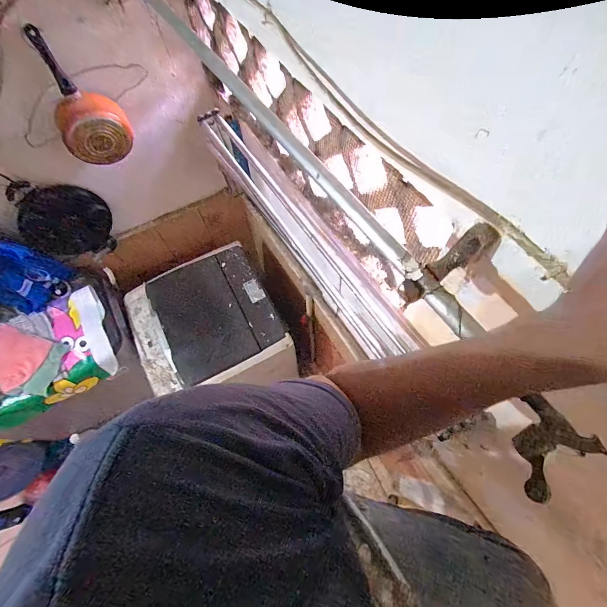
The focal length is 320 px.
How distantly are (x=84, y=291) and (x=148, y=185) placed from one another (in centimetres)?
50.9

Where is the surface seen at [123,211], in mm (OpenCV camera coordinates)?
(-721, -368, 1284)

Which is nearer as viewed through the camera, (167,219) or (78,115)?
(78,115)

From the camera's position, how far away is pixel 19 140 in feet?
3.228

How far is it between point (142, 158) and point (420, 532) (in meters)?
1.321

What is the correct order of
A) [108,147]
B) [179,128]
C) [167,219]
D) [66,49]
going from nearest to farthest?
[66,49] → [108,147] → [179,128] → [167,219]

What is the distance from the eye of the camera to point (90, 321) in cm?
128.6

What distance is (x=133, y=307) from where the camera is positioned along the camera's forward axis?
1.368 metres

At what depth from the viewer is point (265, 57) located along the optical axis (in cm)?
68.3

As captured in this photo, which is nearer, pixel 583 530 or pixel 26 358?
pixel 583 530

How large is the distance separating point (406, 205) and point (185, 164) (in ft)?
3.444

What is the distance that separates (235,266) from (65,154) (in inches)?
29.46

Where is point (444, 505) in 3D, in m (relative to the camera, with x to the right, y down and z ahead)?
(0.502, 0.721, 1.143)

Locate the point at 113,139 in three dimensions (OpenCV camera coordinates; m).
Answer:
(-0.592, -0.512, 1.000)

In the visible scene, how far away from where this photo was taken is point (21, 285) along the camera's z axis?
1220 mm

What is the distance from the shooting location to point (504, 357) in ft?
0.750

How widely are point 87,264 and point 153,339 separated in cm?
41.6

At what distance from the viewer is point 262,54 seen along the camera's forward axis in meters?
0.694

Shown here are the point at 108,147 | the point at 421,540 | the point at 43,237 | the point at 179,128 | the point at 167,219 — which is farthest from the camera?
the point at 167,219

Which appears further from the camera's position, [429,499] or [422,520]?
[429,499]

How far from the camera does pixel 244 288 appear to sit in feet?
4.420

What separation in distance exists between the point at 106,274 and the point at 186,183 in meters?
0.514

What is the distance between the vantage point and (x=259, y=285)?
135.8 centimetres
